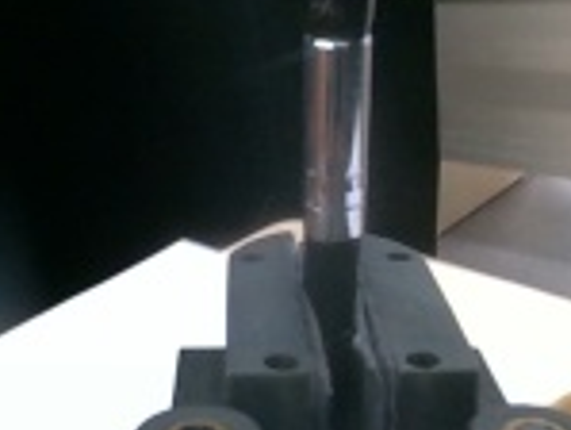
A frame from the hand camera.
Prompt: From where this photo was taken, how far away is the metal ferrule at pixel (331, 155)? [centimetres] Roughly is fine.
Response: 9 cm.

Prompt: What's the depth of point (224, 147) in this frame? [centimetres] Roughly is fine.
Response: That's 149 cm.

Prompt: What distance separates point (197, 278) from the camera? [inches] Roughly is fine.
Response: I'd estimate 22 in.

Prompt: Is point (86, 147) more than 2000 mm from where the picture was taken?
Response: No

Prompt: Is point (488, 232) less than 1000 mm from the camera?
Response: No

